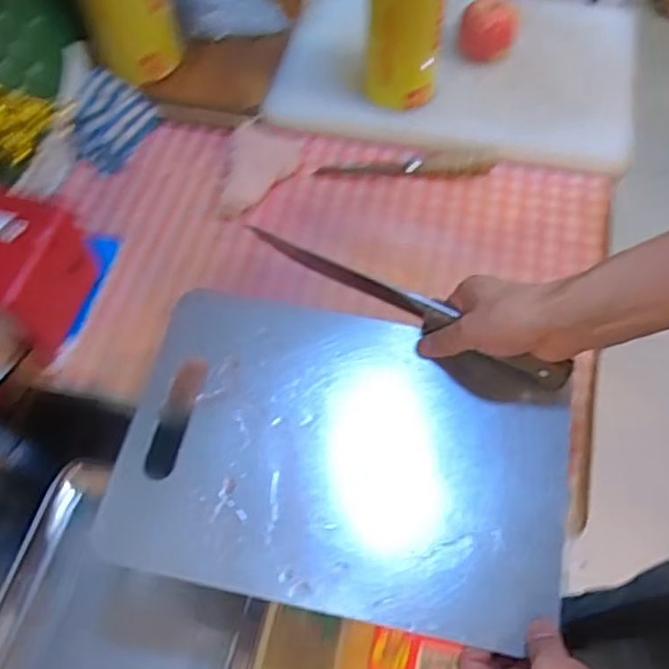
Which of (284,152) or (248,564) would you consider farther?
(284,152)

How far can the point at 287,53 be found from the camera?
909 mm

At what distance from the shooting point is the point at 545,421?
0.530m

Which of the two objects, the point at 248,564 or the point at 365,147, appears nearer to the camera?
the point at 248,564

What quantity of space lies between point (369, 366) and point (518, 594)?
204mm

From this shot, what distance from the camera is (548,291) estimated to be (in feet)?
1.558

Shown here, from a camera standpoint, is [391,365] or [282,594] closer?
[282,594]

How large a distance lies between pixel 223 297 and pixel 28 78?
37.8 cm

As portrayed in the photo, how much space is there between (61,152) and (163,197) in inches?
5.96

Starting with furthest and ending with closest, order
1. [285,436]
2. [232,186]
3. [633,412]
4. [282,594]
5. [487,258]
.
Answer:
[633,412] > [232,186] > [487,258] > [285,436] > [282,594]

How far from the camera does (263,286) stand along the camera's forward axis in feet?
2.470

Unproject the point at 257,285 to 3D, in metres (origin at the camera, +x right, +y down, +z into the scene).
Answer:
(-0.087, -0.055, 0.752)

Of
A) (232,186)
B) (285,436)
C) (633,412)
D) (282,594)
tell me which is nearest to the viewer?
(282,594)

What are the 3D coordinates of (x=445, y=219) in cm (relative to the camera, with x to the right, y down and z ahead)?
(12.8, -13.2, 77.1)

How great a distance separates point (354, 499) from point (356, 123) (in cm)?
52.2

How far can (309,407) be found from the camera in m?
0.534

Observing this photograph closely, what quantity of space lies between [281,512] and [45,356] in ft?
1.097

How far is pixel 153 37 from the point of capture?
83.1 cm

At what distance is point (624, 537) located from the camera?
56.65 inches

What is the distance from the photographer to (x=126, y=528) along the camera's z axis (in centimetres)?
47.7

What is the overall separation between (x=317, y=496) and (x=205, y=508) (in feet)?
0.275

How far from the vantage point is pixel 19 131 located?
0.673m

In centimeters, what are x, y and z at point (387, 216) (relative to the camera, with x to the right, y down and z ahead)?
(6.0, -13.6, 76.9)
